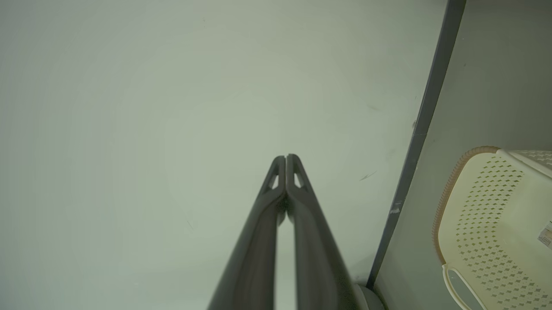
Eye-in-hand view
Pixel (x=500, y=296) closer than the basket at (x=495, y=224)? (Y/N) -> Y
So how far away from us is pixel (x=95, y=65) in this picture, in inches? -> About 16.0 in.
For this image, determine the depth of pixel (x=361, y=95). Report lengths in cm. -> Pixel (x=361, y=95) sits about 54.6 cm away.
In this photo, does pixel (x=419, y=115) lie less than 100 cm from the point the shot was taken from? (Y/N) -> Y
